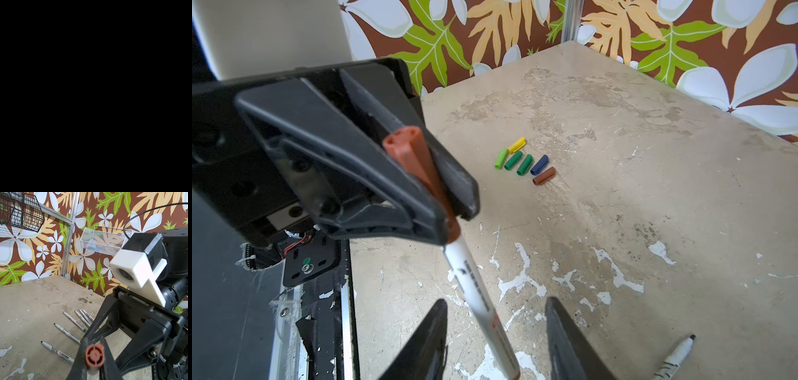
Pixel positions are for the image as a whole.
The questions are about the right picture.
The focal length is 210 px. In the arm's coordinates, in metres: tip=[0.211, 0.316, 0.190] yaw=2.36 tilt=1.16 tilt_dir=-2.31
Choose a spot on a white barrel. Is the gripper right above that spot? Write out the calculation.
White barrel: pixel (476, 296)
Spot straight below the gripper: (491, 310)
Error right in the picture: about -0.006 m
Error up in the picture: about 0.003 m
Picture right, in the arm's axes = (cos(yaw), sin(yaw)) = (cos(2.36), sin(2.36)) = (-0.710, 0.704)
Picture up, in the arm's axes = (-sin(yaw), cos(yaw)) = (-0.704, -0.710)
Move = error right * picture right + error up * picture up = -0.006 * (-0.710, 0.704) + 0.003 * (-0.704, -0.710) = (0.002, -0.006) m
New position = tip + move = (0.211, 0.316) + (0.002, -0.006) = (0.213, 0.310) m
Length of the move = sqrt(0.002^2 + (-0.006)^2) = 0.006 m
Lined up (within 0.02 m)? 0.006 < 0.02, so yes
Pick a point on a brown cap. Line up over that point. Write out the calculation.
Brown cap: pixel (418, 164)
Spot straight below the gripper: (491, 310)
Error right in the picture: about -0.018 m
Error up in the picture: about 0.028 m
Picture right, in the arm's axes = (cos(yaw), sin(yaw)) = (cos(2.36), sin(2.36)) = (-0.710, 0.704)
Picture up, in the arm's axes = (-sin(yaw), cos(yaw)) = (-0.704, -0.710)
Move = error right * picture right + error up * picture up = -0.018 * (-0.710, 0.704) + 0.028 * (-0.704, -0.710) = (-0.007, -0.033) m
New position = tip + move = (0.211, 0.316) + (-0.007, -0.033) = (0.204, 0.283) m
Length of the move = sqrt((-0.007)^2 + (-0.033)^2) = 0.034 m
Already lined up (within 0.02 m)? 0.034 >= 0.02, so no
